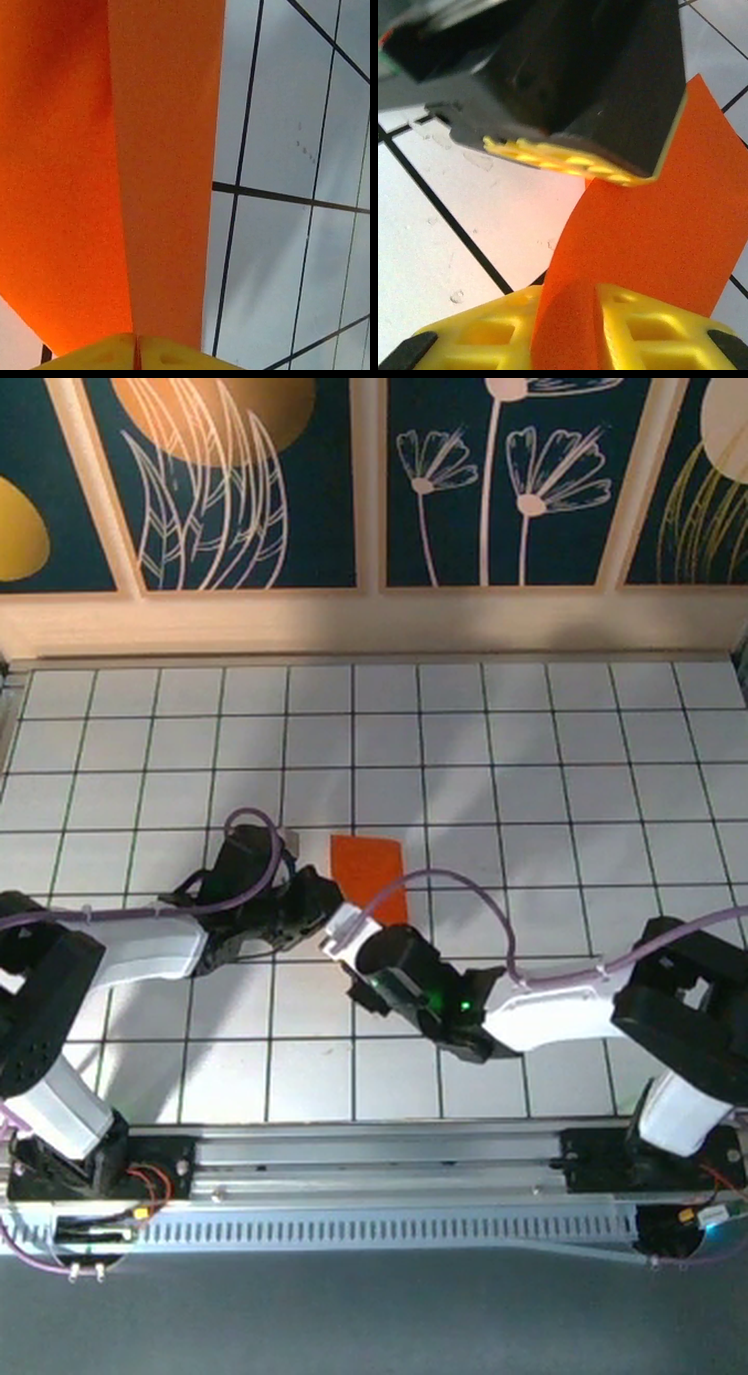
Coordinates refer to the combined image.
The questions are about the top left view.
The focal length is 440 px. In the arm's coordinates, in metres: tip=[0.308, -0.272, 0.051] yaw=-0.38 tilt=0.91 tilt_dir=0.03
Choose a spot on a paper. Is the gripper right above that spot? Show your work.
Paper: pixel (97, 149)
Going straight down, the gripper lands at: (22, 307)
Error right in the image ~ 0.025 m
Error up in the image ~ 0.042 m
Image right, in the arm's axes = (cos(yaw), sin(yaw)) = (cos(-0.38), sin(-0.38)) = (0.929, -0.371)
Image up, in the arm's axes = (-sin(yaw), cos(yaw)) = (0.371, 0.929)
Move = error right * image right + error up * image up = 0.025 * (0.929, -0.371) + 0.042 * (0.371, 0.929) = (0.039, 0.030) m
Goal = tip + move = (0.308, -0.272) + (0.039, 0.030) = (0.347, -0.242) m
Length of the move = sqrt(0.039**2 + 0.030**2) = 0.049 m
Lined up (within 0.02 m)? 0.049 >= 0.02, so no
